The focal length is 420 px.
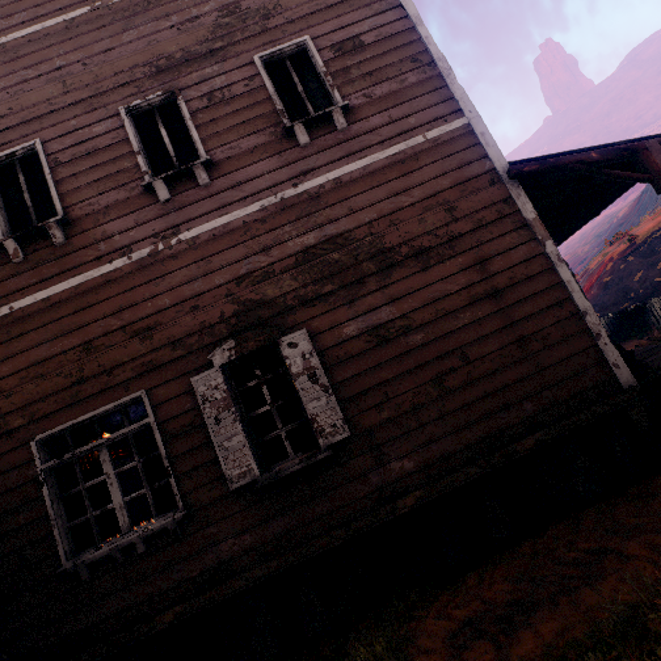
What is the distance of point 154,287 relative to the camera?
543 cm

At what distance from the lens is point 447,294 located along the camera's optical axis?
202 inches

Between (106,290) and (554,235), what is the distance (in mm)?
7885

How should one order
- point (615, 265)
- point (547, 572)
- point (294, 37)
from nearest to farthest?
point (547, 572) < point (294, 37) < point (615, 265)

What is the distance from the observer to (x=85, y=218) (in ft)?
18.6

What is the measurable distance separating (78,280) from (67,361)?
1.03 m

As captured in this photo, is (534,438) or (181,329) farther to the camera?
(181,329)

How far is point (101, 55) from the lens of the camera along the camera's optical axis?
6.12 metres

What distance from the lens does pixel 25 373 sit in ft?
17.6

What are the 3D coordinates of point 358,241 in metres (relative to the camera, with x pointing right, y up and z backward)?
(0.38, 1.15, -5.35)

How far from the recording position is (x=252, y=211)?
551 cm

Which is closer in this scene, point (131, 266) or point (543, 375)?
point (543, 375)

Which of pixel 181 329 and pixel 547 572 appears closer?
pixel 547 572

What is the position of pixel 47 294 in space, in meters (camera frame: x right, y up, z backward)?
(-3.54, 0.47, -5.51)

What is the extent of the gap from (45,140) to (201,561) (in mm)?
5828

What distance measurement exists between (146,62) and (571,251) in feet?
266

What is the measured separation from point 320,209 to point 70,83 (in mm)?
4092

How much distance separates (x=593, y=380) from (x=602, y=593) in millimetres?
2382

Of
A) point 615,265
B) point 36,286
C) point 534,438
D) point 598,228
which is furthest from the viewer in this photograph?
point 598,228

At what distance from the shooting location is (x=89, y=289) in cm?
549

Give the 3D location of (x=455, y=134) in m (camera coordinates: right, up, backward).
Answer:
(1.71, 2.67, -5.50)

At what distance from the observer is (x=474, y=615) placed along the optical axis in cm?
373

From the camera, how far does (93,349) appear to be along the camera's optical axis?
5.36 m
